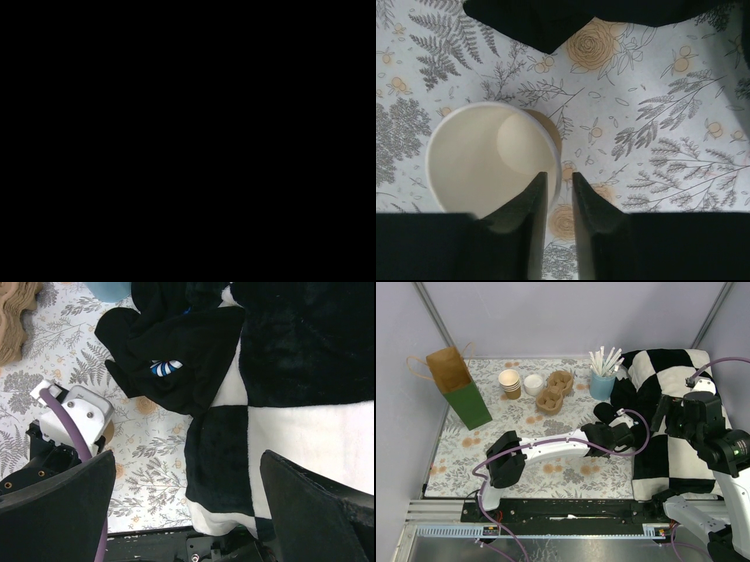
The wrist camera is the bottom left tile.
The approach-axis offset between the TCP and the checkered blanket @ (318, 369) is 0.130m.
The approach-axis offset between the TCP and the black cloth @ (172, 352) is 0.221m.
Compared with the fingertips, the checkered blanket @ (318, 369) sits off to the side by 0.136m to the right.
Horizontally, the black cloth @ (172, 352) is offset from the gripper to the left.
